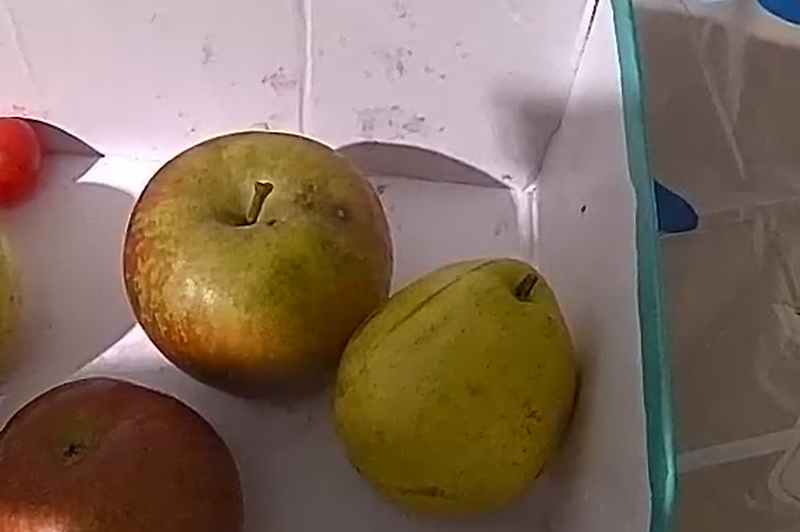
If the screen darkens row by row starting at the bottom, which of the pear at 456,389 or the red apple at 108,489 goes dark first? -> the red apple
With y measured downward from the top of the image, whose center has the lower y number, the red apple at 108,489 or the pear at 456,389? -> the pear
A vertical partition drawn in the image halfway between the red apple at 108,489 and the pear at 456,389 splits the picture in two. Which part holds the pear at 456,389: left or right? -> right
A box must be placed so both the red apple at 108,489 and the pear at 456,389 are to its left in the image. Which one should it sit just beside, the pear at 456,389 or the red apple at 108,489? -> the pear
